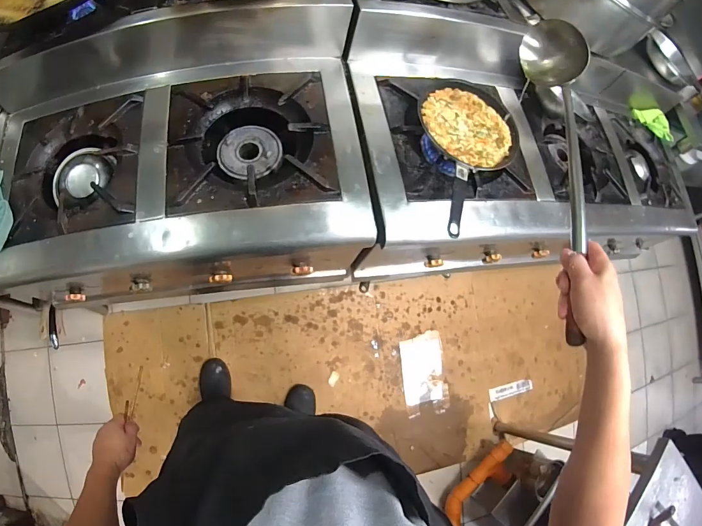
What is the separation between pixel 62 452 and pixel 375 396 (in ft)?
3.979

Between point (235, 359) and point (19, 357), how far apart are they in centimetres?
90.5

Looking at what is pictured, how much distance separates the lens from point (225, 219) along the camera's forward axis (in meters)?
0.630

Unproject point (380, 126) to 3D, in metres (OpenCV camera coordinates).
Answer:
(0.061, -0.265, 0.730)

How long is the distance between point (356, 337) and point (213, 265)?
699 millimetres

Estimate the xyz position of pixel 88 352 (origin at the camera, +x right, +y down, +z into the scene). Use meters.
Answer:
(-0.948, 0.307, 1.172)

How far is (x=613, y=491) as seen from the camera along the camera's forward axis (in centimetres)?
27.8

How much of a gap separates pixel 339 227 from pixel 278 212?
0.347 ft

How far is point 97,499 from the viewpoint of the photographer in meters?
0.362

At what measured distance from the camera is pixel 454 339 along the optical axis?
1.412 meters

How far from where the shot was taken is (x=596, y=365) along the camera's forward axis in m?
0.338

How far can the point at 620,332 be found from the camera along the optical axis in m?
0.332

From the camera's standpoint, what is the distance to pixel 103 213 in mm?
579

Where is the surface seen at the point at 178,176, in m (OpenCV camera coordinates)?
(-0.296, -0.157, 0.627)

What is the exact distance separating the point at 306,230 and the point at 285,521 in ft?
1.608

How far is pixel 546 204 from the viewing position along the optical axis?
75.2 centimetres

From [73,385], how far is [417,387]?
127.4cm

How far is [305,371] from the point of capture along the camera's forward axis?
50.98 inches
